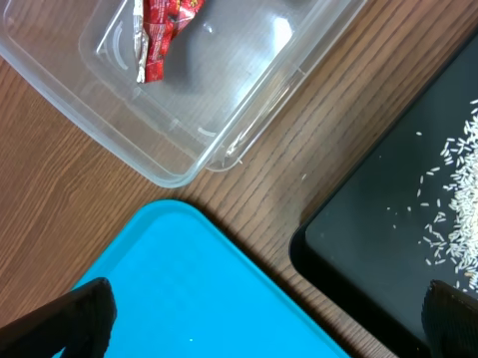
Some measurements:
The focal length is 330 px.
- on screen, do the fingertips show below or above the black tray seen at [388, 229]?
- In the picture, the fingertips are below the black tray seen at [388, 229].
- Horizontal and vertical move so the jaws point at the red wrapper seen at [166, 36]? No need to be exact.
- Shift 8cm to the left and 7cm up.
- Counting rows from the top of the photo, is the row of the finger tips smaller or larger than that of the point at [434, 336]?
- The row number is smaller for the finger tips.
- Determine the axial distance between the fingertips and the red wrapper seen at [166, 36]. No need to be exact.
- The red wrapper seen at [166, 36]: 21cm.
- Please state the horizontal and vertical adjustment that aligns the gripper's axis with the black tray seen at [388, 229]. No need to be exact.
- The gripper should go 10cm to the right and 8cm down.
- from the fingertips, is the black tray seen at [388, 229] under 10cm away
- nope
